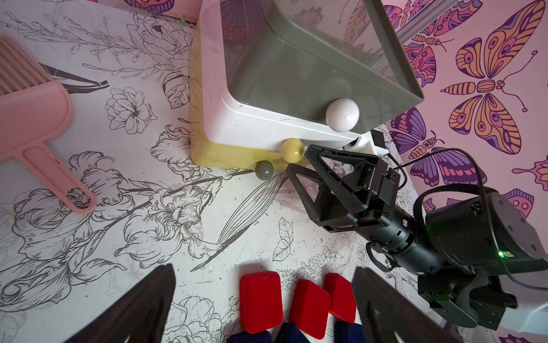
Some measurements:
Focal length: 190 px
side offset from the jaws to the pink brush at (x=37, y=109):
23.9 centimeters left
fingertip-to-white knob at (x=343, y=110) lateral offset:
7.0 centimeters right
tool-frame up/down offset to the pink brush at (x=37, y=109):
4.9 centimeters up
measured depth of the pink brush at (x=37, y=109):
20.0 centimeters
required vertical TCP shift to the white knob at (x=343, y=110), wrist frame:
5.4 centimeters up
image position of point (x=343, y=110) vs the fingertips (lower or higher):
higher
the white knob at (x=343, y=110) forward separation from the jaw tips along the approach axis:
11.3 centimeters
